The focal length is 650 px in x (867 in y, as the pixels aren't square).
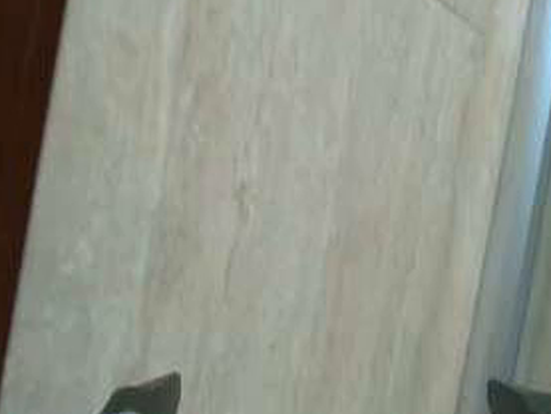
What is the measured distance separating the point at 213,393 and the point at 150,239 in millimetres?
93

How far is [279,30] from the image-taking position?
1.364ft

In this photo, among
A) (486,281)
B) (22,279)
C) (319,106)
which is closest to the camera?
(22,279)

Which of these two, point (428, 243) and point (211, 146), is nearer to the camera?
point (211, 146)

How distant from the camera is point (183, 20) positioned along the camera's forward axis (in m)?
0.373

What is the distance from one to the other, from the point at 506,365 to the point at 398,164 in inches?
8.77

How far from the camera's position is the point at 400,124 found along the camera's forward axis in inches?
19.75

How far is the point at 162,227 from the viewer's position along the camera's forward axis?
1.246 feet

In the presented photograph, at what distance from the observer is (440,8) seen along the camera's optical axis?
1.701 ft

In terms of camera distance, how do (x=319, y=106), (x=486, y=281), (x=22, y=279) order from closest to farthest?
(x=22, y=279) < (x=319, y=106) < (x=486, y=281)

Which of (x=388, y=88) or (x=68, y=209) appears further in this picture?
(x=388, y=88)

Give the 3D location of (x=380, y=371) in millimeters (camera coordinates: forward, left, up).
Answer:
(524, -86, -99)

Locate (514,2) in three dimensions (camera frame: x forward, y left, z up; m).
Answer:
(0.593, -0.224, 0.144)

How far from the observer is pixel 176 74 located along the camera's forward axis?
373 millimetres

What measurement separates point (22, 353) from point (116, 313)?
0.167 feet

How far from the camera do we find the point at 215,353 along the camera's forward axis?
0.417m

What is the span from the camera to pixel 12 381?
1.123 ft

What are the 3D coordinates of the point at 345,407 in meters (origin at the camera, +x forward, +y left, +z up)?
(0.502, -0.054, -0.115)

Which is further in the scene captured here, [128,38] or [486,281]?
[486,281]

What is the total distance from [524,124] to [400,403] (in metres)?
0.245

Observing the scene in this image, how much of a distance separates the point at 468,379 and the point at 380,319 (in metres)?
0.156

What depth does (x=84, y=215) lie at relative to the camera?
0.351 m

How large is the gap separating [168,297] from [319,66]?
155 mm
